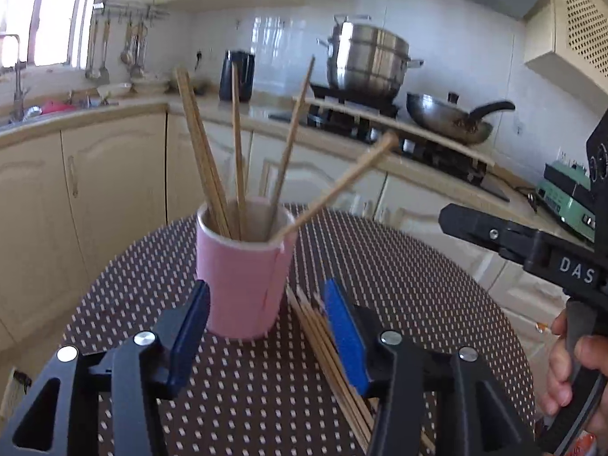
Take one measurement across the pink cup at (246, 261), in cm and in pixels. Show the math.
Actual size ≈ 13.3 cm
Endpoints: (246, 198), (246, 338)
Apparent size = 338 - 198 = 140 px
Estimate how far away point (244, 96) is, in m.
1.09
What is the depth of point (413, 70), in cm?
92.3
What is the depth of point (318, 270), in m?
0.35
